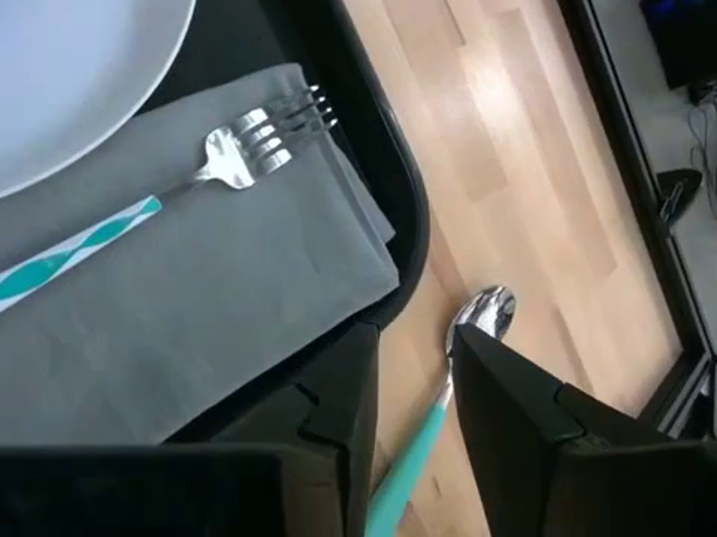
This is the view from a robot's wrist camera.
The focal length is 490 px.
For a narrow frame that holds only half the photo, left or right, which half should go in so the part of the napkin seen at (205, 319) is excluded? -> right
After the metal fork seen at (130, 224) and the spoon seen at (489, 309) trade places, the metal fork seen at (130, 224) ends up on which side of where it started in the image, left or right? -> right
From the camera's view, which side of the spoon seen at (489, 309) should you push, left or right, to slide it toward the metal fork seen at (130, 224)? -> right
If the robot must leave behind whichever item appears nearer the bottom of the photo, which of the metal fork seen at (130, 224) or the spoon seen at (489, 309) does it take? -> the metal fork
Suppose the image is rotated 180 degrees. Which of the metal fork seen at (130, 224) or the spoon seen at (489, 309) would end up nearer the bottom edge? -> the metal fork
